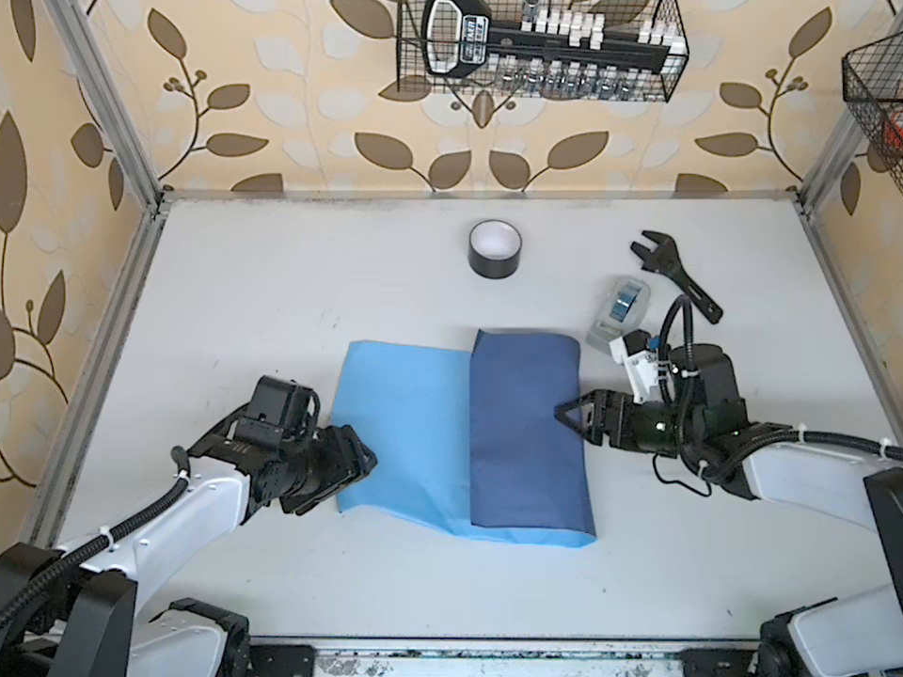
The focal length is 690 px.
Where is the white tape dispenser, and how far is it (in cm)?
(625, 304), 102.1 cm
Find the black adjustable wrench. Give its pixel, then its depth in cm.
(660, 253), 113.1 cm
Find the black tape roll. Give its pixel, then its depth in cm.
(494, 245), 114.6 cm
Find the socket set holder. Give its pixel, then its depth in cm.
(542, 53), 87.2 cm
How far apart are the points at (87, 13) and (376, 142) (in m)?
0.467
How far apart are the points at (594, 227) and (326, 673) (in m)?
0.771
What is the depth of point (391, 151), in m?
1.190
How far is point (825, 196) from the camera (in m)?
1.225
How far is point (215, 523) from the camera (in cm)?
57.8
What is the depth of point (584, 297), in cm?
107.8
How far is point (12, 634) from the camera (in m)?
0.427
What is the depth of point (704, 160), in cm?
120.3
